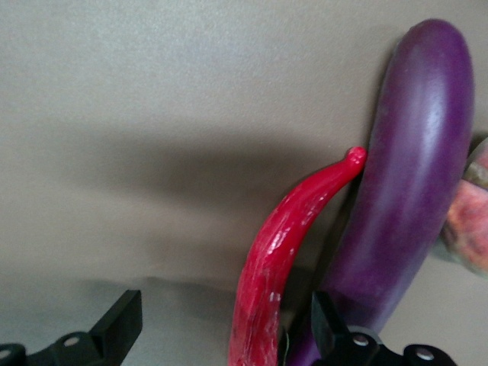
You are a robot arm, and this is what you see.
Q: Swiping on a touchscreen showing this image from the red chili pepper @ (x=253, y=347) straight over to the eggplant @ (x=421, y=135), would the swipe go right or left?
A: Right.
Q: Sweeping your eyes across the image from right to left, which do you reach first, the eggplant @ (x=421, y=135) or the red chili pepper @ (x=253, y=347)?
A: The eggplant.
